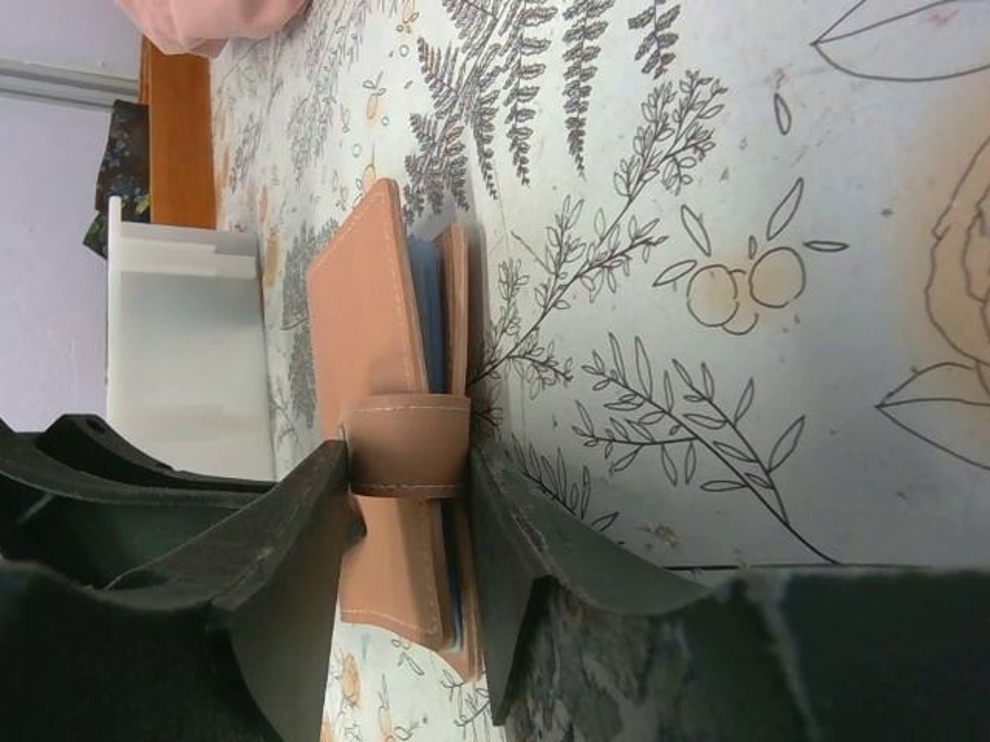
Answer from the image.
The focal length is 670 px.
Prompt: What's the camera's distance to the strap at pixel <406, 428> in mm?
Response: ~138 mm

